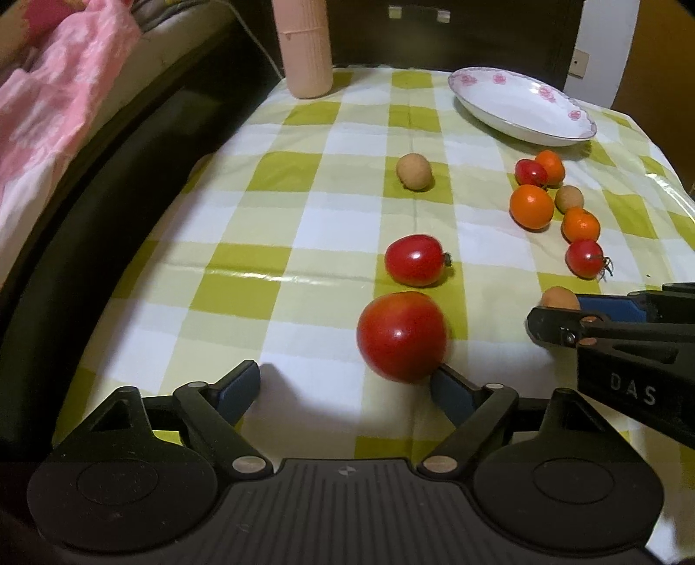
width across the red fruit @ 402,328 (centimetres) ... 4.1
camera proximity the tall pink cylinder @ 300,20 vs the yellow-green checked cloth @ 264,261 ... yellow-green checked cloth
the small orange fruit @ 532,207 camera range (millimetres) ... 203
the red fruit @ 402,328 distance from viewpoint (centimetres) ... 13.5
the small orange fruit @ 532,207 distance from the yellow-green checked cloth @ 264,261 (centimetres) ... 19.4
